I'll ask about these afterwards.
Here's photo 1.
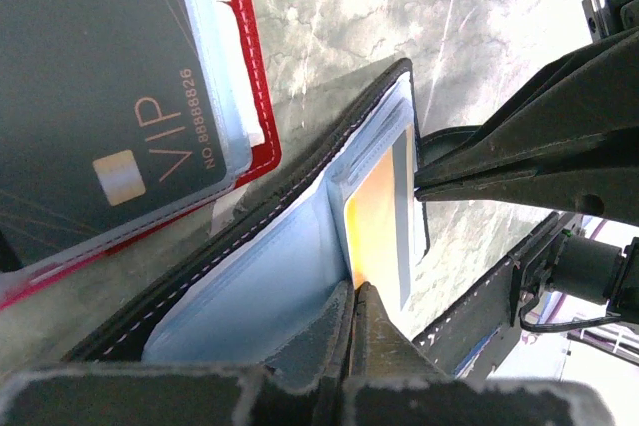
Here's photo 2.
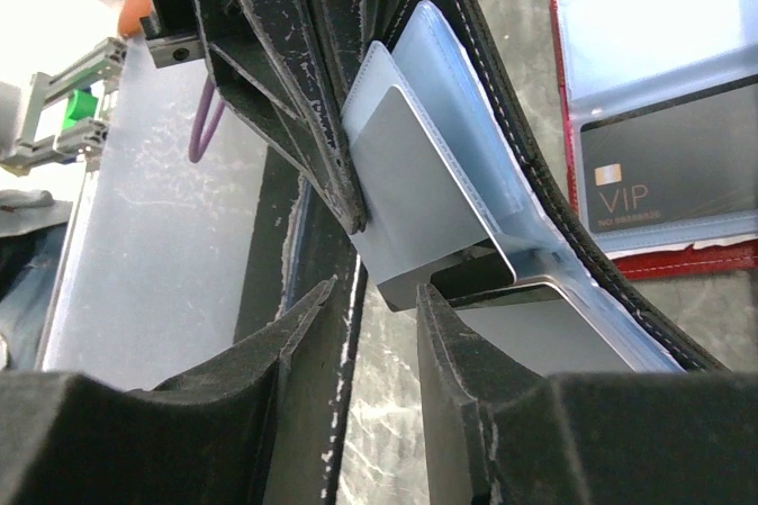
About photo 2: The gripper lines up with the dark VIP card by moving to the right.
